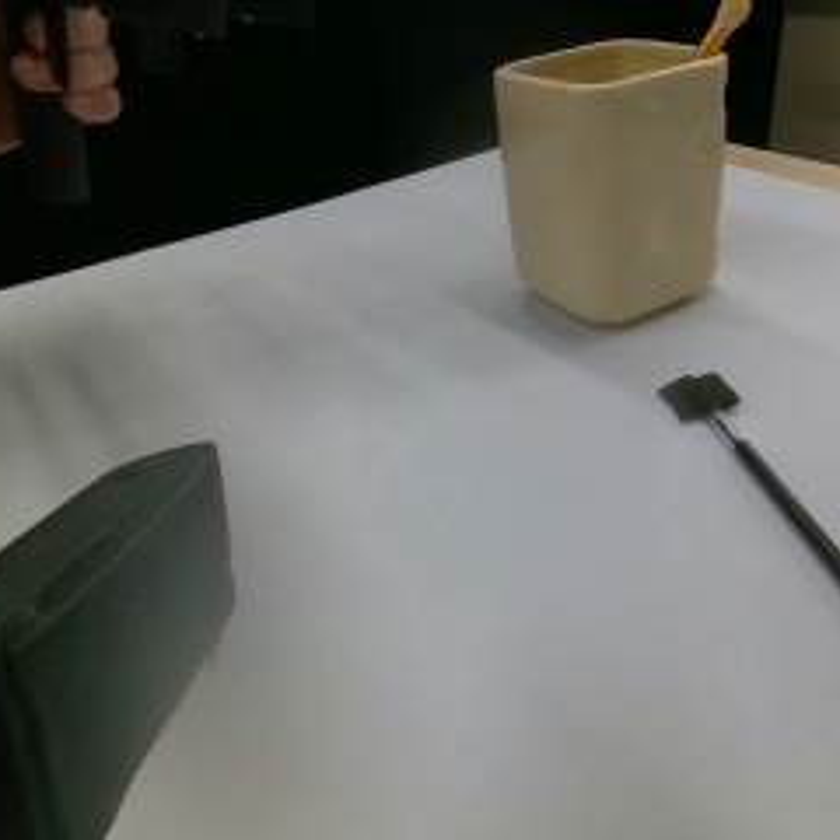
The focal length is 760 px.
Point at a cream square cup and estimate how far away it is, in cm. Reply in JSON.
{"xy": [610, 106], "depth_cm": 29.6}
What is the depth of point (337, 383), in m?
0.346
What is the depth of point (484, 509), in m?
0.263
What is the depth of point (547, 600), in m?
0.226
